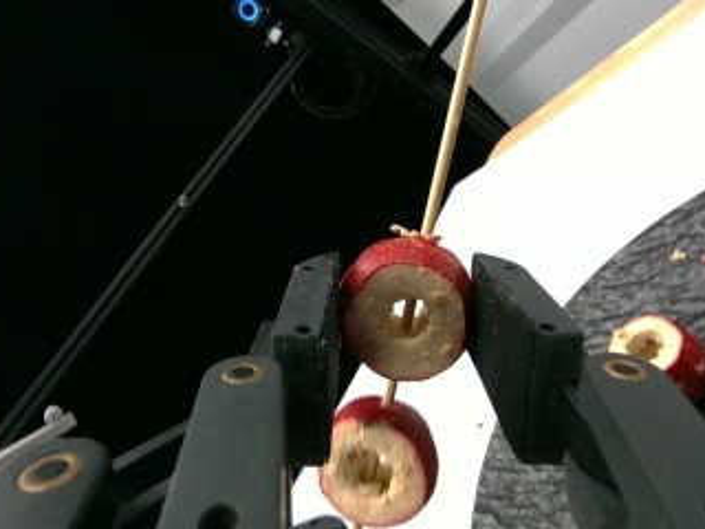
Of the loose slice at pixel (x=664, y=351) and the point at (x=80, y=355), the lower depth value goes to the loose slice at pixel (x=664, y=351).
Between the point at (x=692, y=329) and the point at (x=532, y=247), the one more in the foreground is the point at (x=692, y=329).
The distance of the loose slice at pixel (x=664, y=351) from the point at (x=648, y=45) is about 347 millimetres.
Between the point at (x=388, y=142) and the point at (x=241, y=256), the nearer to the camera turns out to be the point at (x=241, y=256).
Comparing the point at (x=124, y=303) with the point at (x=648, y=45), the nearer to the camera is the point at (x=648, y=45).
